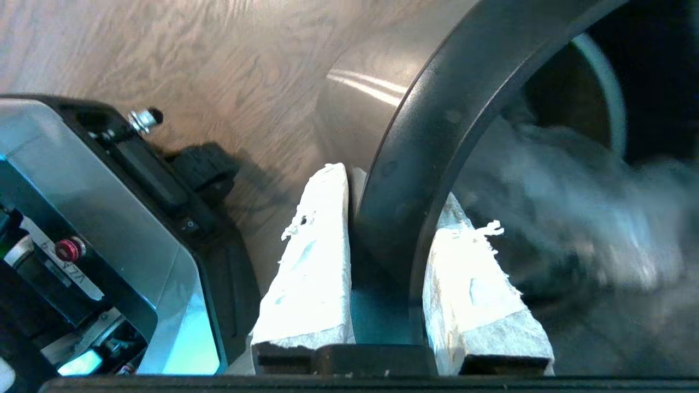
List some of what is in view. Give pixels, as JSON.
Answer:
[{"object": "trash bag", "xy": [551, 213]}, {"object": "black ring", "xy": [431, 142]}]

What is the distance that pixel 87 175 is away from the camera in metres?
0.379

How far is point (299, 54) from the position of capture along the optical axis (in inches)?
21.46

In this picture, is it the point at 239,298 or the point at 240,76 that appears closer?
the point at 239,298

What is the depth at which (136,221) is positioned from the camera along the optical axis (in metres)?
0.383

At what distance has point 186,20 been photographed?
1.852ft

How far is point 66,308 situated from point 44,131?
218 mm

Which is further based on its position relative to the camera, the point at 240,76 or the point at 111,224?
the point at 240,76

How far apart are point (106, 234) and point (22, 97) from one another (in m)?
0.167

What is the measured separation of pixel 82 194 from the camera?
38.7cm

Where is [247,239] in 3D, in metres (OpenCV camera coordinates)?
(-0.186, 0.070, 0.633)

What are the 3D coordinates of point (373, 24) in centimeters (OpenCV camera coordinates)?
(3.3, -25.8, 51.7)

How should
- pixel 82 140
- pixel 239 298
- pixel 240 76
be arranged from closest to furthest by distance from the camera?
1. pixel 82 140
2. pixel 239 298
3. pixel 240 76

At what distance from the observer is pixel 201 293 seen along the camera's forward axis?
0.394m

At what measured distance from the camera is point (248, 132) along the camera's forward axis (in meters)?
0.588

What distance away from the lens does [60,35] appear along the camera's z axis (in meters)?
0.605

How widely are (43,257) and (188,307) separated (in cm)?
20.3

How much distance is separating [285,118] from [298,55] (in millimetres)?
99
